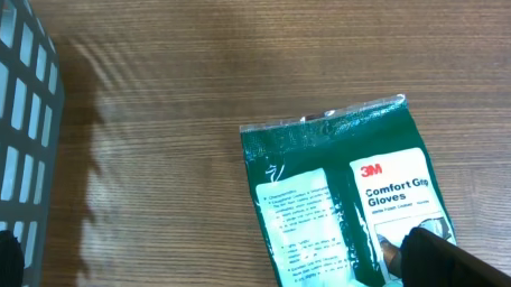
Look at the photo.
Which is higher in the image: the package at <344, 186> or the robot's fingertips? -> the package at <344, 186>
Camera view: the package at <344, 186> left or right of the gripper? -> right
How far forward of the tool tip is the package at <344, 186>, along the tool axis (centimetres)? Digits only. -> 14.2
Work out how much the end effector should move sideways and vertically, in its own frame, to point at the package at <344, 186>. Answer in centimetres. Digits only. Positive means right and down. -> 9.4, 8.3
